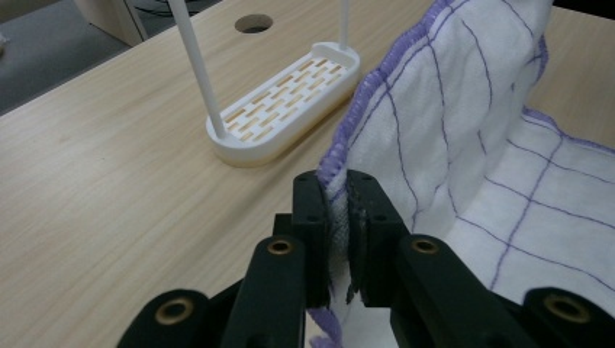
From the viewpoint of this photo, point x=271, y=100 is 29 cm away.
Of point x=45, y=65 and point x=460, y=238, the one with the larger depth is point x=45, y=65.
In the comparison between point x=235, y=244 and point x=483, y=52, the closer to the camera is point x=483, y=52.
